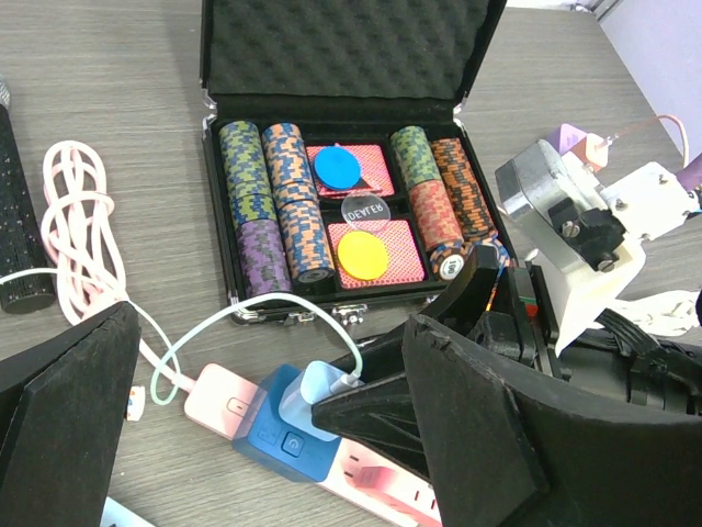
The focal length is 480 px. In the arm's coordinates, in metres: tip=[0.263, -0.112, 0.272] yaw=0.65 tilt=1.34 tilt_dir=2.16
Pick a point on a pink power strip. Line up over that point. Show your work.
Pink power strip: pixel (368, 480)
Going straight down, the gripper lands at: (200, 427)
Offset right in the picture ≈ 0.117 m
Offset up in the picture ≈ -0.038 m
Picture right, in the arm's axes = (cos(yaw), sin(yaw)) = (cos(0.65), sin(0.65)) = (0.796, 0.605)
Picture up, in the arm's axes = (-sin(yaw), cos(yaw)) = (-0.605, 0.796)
Move = offset right * picture right + offset up * picture up = 0.117 * (0.796, 0.605) + (-0.038) * (-0.605, 0.796) = (0.116, 0.041) m
Goal = tip + move = (0.263, -0.112) + (0.116, 0.041) = (0.379, -0.071) m
Distance to move = sqrt(0.116^2 + 0.041^2) = 0.123 m
Lined up to begin with (within 0.02 m)? 0.123 >= 0.02, so no
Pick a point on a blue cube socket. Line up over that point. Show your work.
Blue cube socket: pixel (270, 441)
Going straight down, the gripper lands at: (200, 427)
Offset right in the picture ≈ 0.039 m
Offset up in the picture ≈ -0.016 m
Picture right, in the arm's axes = (cos(yaw), sin(yaw)) = (cos(0.65), sin(0.65)) = (0.796, 0.605)
Picture up, in the arm's axes = (-sin(yaw), cos(yaw)) = (-0.605, 0.796)
Move = offset right * picture right + offset up * picture up = 0.039 * (0.796, 0.605) + (-0.016) * (-0.605, 0.796) = (0.041, 0.011) m
Goal = tip + move = (0.263, -0.112) + (0.041, 0.011) = (0.304, -0.101) m
Distance to move = sqrt(0.041^2 + 0.011^2) = 0.042 m
Lined up to begin with (within 0.02 m)? 0.042 >= 0.02, so no
